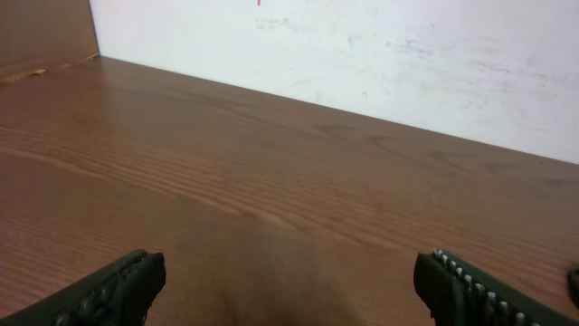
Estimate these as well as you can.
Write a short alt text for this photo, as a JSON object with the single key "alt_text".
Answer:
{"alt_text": "A brown wood-grain surface in front of a scuffed white wall, with two black gripper fingers at the bottom edge"}
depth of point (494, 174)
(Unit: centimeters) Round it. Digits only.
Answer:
48
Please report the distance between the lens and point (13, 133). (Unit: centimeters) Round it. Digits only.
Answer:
37
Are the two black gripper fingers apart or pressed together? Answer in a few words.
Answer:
Apart
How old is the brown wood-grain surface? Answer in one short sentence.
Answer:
The photo can't show how old the surface is.
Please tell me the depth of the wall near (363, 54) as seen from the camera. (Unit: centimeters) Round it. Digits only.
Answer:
55
